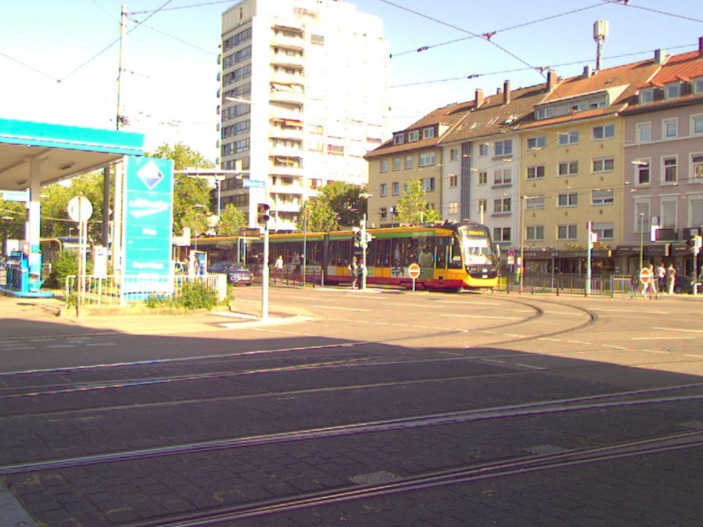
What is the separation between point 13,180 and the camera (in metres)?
33.9

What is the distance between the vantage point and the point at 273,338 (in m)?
12.8

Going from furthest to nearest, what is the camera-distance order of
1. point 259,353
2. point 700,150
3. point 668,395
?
point 700,150
point 259,353
point 668,395

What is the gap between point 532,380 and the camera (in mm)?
8824

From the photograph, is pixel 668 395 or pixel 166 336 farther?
pixel 166 336

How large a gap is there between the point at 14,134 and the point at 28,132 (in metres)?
0.45

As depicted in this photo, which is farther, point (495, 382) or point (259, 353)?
point (259, 353)

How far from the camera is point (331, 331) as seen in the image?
569 inches

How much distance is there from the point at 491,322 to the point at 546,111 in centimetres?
5951

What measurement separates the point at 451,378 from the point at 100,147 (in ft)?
60.0

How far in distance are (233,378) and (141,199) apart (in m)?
12.1

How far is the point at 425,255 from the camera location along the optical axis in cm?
3934

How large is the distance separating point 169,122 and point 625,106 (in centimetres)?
4623

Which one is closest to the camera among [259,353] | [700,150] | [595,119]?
[259,353]

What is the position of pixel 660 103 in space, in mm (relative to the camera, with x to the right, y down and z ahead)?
(24543, -12398, 64369)

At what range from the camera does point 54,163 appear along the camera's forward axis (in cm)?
2774

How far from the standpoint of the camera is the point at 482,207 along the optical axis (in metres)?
78.8

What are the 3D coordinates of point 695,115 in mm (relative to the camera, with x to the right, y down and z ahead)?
(26400, -11119, 62513)

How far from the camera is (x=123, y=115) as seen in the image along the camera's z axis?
103 feet

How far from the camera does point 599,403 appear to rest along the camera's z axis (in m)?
7.70

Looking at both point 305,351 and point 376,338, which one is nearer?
point 305,351

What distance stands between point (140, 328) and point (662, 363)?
940 cm

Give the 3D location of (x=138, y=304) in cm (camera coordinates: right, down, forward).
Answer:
(-531, 99, 1814)
